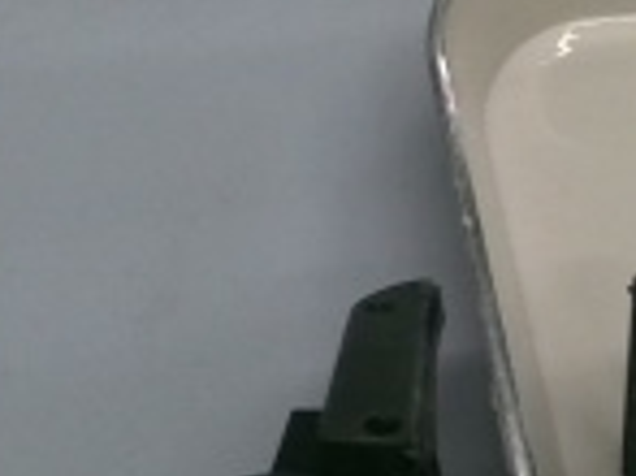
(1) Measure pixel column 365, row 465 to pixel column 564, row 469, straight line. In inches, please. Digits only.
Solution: 2
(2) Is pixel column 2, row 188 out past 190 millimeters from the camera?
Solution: no
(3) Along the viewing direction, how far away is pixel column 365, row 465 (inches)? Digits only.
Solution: 3
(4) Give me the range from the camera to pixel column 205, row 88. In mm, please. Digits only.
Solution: 139
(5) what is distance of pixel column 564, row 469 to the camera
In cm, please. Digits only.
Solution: 11
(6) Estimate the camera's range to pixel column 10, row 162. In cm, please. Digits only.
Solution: 13
